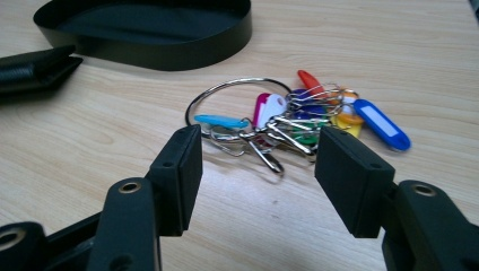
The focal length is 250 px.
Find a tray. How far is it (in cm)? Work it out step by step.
Pixel: (170, 35)
Edge pixels: (44, 35), (250, 35)
Size in the image = 250 - 44 = 206 px
Physical size ≈ 24.5 cm
Depth = focal length · physical size / size in the image = 250 · 24.5 / 206 = 29.7 cm
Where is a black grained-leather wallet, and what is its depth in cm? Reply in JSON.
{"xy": [32, 70], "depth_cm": 21.7}
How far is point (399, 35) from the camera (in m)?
0.263
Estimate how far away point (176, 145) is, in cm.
8.6
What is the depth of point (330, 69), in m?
0.232
